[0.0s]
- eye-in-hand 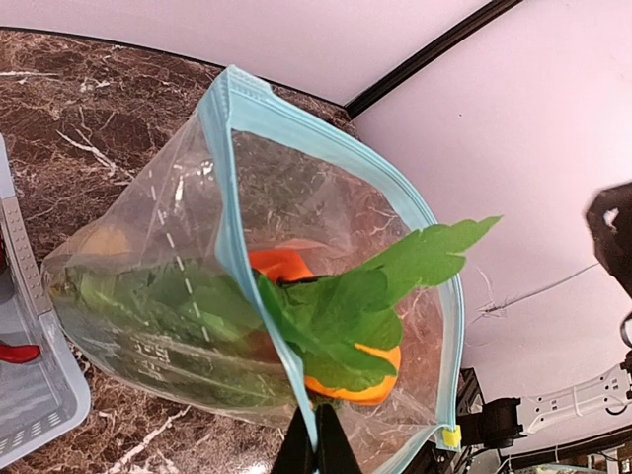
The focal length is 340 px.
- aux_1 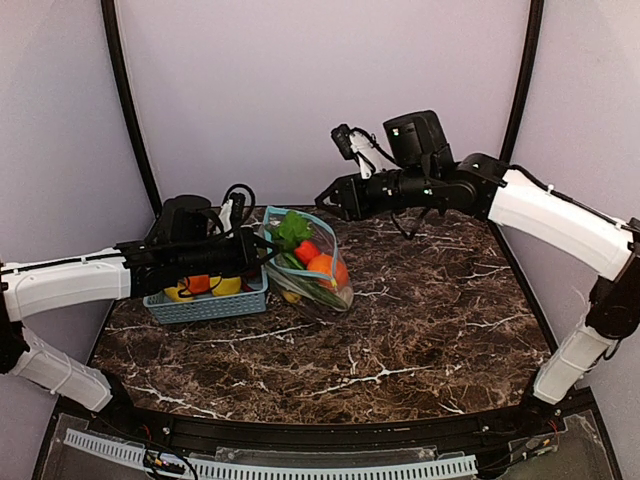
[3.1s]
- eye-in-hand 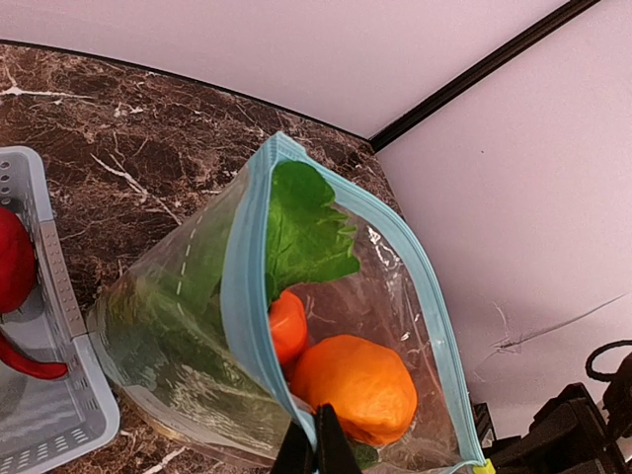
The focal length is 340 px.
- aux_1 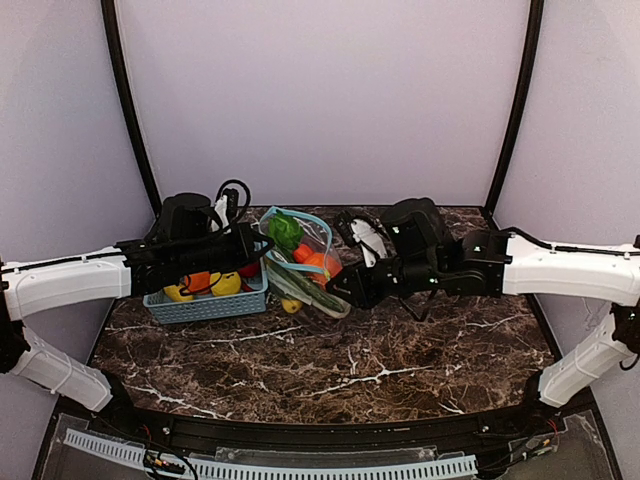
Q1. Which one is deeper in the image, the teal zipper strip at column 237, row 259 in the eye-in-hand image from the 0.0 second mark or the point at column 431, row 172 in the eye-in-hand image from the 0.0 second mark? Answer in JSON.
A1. {"answer": "point at column 431, row 172 in the eye-in-hand image from the 0.0 second mark"}

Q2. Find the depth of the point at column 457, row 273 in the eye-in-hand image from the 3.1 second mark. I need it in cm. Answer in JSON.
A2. {"answer_cm": 74.2}

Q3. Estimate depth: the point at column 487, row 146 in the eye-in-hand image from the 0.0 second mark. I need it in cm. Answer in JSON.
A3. {"answer_cm": 65.8}

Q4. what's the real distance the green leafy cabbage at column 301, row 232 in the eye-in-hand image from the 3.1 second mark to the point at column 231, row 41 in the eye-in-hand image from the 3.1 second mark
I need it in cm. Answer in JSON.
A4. {"answer_cm": 45.2}

